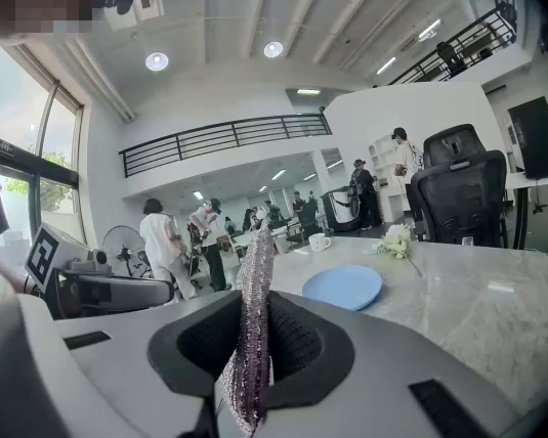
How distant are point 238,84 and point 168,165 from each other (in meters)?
3.08

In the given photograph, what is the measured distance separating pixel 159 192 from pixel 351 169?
5454 mm

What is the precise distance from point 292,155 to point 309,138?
0.86 meters

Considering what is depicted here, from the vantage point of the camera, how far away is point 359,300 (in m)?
0.40

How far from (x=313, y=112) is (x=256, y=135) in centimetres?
231.9

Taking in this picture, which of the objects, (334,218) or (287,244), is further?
(334,218)

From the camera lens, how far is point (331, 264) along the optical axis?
70.9cm

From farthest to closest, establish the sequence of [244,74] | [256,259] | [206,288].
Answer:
[244,74] > [206,288] > [256,259]

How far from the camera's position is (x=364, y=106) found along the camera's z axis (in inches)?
123.85

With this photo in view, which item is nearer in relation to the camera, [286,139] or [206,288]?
[206,288]

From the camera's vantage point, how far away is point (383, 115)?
9.237 ft

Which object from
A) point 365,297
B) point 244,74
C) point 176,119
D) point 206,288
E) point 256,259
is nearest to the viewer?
point 256,259

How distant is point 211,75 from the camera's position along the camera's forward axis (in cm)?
324.3

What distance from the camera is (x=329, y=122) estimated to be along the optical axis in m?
4.36

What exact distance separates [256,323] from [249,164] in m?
4.09

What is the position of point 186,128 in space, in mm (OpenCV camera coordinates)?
(-2149, -2308, 3207)

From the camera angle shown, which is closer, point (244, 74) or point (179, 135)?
point (179, 135)

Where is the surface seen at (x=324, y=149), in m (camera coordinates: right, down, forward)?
(1.563, -2.092, 4.472)

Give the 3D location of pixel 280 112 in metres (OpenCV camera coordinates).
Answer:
(0.244, -3.132, 4.040)

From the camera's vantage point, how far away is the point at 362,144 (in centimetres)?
361.0

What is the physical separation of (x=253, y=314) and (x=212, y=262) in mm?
2342

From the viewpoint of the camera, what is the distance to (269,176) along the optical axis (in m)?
4.87

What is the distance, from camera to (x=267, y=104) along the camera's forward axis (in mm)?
3904
